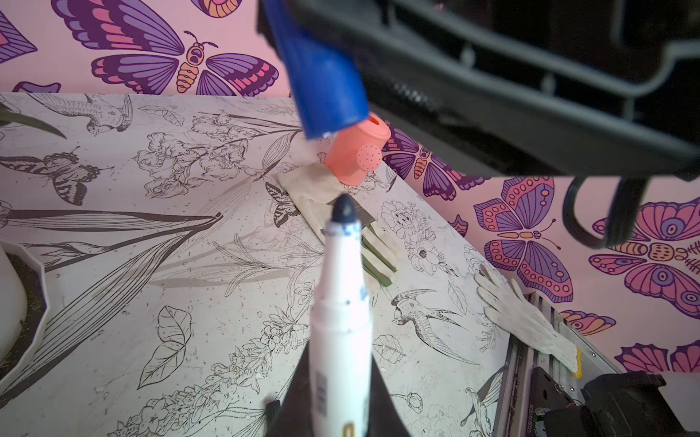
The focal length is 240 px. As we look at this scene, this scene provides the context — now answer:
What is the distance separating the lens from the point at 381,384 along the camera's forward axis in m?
0.071

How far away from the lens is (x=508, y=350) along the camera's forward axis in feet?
1.375

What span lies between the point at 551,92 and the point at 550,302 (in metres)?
0.718

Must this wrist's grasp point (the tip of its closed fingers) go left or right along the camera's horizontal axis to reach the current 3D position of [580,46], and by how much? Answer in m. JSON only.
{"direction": "right", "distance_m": 0.052}

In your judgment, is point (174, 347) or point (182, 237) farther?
point (182, 237)

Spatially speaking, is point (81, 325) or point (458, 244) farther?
point (458, 244)

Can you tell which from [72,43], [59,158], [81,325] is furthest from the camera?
[72,43]

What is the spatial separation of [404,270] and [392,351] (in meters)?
0.138

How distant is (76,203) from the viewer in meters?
0.273

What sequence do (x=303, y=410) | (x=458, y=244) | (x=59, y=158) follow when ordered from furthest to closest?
(x=458, y=244)
(x=59, y=158)
(x=303, y=410)

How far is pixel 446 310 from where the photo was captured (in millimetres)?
415

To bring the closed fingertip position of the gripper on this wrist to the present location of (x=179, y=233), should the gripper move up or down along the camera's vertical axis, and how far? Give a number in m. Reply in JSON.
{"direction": "up", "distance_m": 0.028}

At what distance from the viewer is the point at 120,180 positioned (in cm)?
31.2

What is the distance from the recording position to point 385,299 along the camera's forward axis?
14.68 inches

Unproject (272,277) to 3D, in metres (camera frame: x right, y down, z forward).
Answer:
(-0.082, 0.077, 0.317)

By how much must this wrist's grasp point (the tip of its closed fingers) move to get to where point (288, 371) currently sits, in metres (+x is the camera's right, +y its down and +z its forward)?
(-0.049, 0.105, 0.165)

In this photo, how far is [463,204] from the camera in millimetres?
615

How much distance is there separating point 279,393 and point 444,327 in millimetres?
270

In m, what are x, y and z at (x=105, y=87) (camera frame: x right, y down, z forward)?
(-0.371, -0.190, 0.397)

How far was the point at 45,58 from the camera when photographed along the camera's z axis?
333 millimetres

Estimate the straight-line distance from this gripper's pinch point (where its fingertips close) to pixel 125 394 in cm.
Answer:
21.7

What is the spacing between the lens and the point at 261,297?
11.60 inches

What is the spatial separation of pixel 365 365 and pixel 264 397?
23.5 cm

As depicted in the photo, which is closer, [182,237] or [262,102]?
[182,237]

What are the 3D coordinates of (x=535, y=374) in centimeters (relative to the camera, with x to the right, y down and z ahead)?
(32.6, 24.6, 40.2)

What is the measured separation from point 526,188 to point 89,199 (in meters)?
0.732

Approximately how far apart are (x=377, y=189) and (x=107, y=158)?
0.461 meters
